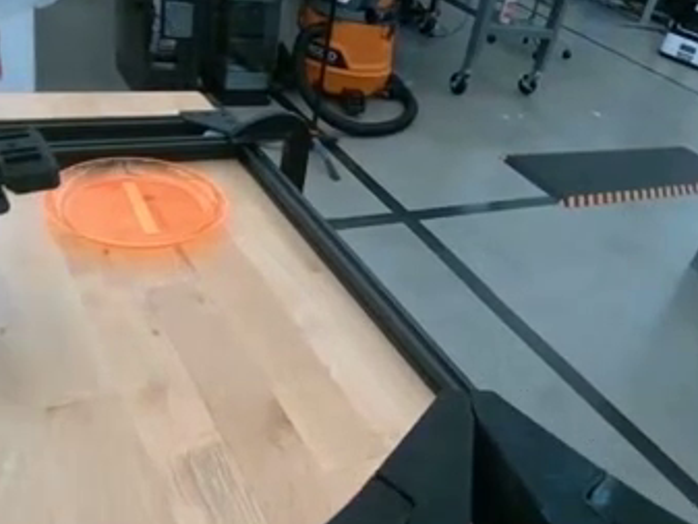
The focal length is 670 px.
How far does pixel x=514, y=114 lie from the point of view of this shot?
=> Approx. 3265 millimeters.
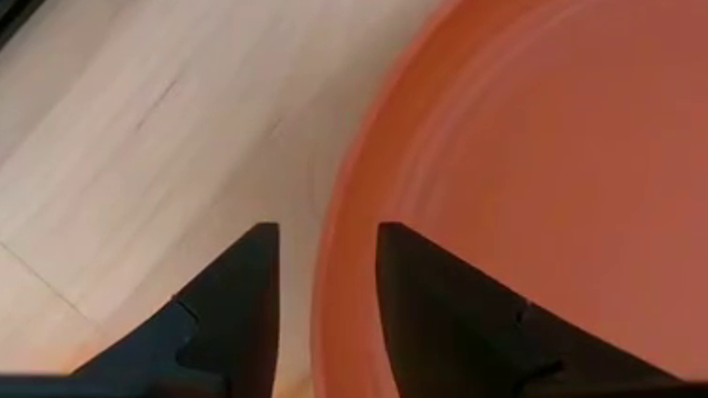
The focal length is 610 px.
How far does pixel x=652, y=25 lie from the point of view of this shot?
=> Approx. 137 millimeters.
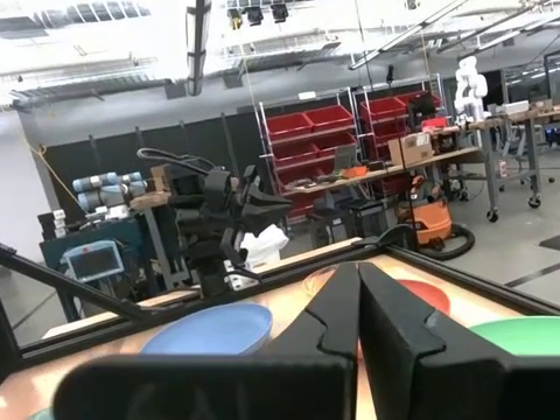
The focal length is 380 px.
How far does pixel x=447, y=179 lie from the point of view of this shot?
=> Approx. 3531 millimeters.
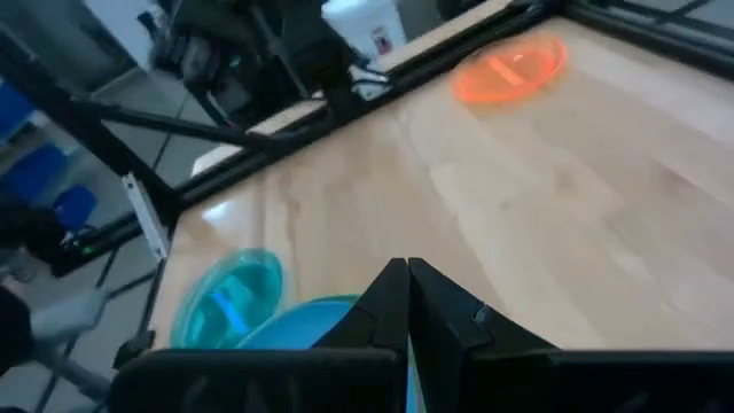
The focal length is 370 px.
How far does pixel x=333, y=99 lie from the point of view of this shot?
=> Approx. 577 millimeters.
